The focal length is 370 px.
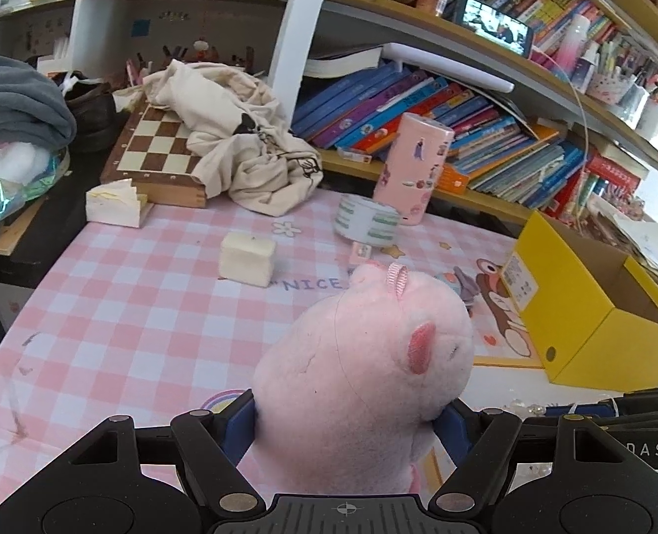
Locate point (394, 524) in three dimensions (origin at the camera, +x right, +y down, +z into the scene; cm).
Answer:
(1.0, 4.2, 5.0)

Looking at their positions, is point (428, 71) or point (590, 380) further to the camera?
point (428, 71)

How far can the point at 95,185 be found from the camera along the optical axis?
406 mm

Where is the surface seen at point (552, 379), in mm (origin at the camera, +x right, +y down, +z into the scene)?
(253, 122, 351)

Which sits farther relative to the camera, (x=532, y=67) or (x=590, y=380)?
(x=532, y=67)

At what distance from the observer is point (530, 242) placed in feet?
1.508

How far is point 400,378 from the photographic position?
0.104 meters

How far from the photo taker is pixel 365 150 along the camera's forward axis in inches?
25.99

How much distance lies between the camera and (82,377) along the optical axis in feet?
0.762

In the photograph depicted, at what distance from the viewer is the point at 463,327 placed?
0.376 ft

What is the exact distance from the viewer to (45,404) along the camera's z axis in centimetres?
20.3

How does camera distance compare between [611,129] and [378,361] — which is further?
[611,129]

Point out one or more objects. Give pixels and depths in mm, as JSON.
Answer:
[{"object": "bookshelves", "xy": [521, 127], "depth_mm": 656}, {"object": "pink plush pig", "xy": [362, 374], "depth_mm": 104}]

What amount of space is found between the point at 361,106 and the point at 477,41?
0.236 m

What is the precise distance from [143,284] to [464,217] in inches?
22.35

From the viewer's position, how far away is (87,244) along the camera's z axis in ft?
1.172

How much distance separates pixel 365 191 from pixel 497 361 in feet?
1.311

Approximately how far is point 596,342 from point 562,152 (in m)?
0.538
